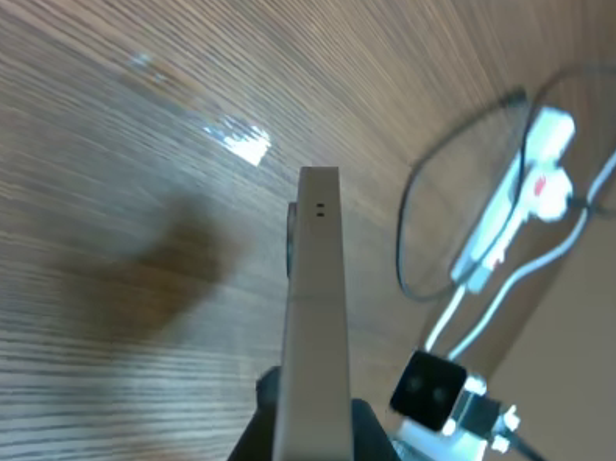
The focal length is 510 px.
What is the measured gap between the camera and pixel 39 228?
216 millimetres

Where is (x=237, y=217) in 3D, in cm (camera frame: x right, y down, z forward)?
(-4.0, -0.8, 29.3)

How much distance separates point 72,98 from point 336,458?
0.623ft

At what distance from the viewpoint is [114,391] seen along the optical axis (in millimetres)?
286

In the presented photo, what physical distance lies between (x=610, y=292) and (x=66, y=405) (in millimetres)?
839

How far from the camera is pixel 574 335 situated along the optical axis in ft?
2.735

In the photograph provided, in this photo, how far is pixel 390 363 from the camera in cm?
54.1

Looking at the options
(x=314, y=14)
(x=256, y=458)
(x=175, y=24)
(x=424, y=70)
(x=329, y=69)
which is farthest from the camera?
(x=424, y=70)

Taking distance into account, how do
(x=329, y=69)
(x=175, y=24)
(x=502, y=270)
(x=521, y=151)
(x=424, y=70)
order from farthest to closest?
(x=502, y=270)
(x=521, y=151)
(x=424, y=70)
(x=329, y=69)
(x=175, y=24)

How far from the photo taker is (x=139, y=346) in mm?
284

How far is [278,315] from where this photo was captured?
0.362 meters

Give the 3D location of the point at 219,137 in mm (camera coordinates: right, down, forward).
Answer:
(-45, -47, 260)

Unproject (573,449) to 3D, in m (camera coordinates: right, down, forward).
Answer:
(0.428, 0.353, 0.792)

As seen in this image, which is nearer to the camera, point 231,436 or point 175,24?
point 175,24

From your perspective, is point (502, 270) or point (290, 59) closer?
point (290, 59)

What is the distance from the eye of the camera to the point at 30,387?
24.6cm

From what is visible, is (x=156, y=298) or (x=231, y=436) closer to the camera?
(x=156, y=298)

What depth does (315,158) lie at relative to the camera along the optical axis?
317 millimetres

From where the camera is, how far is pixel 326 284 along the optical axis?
0.084 metres

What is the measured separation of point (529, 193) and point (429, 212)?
0.122 meters

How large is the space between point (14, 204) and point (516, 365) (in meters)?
0.860

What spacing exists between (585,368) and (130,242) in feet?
2.671

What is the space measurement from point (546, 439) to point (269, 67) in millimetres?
816
